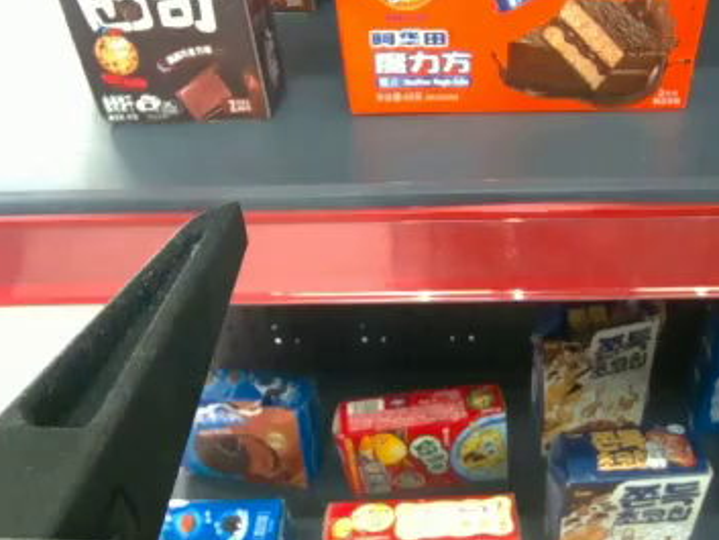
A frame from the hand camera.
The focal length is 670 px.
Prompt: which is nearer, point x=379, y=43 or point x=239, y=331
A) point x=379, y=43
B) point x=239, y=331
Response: A

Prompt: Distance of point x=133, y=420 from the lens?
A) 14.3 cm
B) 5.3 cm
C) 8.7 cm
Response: C

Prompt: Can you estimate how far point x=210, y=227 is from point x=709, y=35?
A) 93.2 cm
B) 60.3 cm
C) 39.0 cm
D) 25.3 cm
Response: C

